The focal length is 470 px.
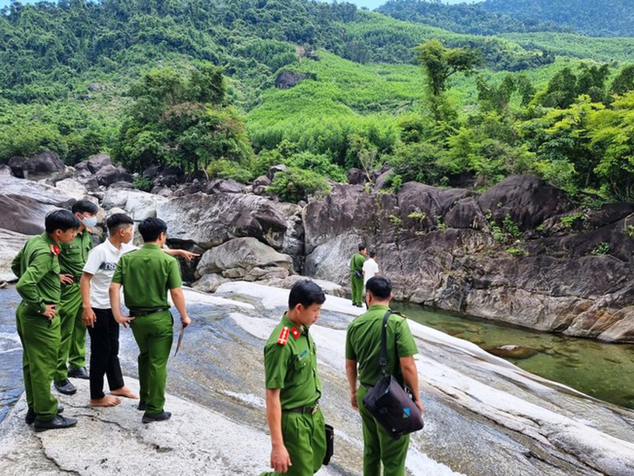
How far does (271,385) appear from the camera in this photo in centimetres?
325

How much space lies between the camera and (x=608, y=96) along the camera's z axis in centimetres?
2149

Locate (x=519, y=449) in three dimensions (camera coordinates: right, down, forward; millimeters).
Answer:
(2586, 2705, 6013)

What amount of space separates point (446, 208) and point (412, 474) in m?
16.4

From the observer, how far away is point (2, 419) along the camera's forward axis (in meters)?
5.78

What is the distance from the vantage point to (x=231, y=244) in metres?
21.2

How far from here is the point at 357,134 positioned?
43.4m

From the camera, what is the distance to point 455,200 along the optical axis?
67.1 feet

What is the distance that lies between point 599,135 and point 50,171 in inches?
1792

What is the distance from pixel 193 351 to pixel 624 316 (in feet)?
43.5

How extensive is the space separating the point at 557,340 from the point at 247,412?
470 inches

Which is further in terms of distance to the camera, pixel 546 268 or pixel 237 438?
pixel 546 268

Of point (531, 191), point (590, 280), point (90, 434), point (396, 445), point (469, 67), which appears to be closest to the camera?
point (396, 445)

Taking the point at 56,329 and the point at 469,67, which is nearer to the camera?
the point at 56,329

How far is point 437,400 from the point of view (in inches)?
278

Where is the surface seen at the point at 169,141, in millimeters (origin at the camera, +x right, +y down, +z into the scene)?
(-11344, -7362, 36374)

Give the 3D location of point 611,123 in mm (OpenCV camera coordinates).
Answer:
(10288, -4013, 16394)

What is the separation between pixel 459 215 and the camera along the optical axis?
19672 mm

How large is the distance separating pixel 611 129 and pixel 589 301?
5853mm

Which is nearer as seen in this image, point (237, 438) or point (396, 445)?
point (396, 445)

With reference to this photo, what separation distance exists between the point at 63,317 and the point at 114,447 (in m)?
1.82

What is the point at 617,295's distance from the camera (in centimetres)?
1500

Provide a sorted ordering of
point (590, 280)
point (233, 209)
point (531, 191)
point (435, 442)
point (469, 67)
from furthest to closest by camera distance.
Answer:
1. point (469, 67)
2. point (233, 209)
3. point (531, 191)
4. point (590, 280)
5. point (435, 442)
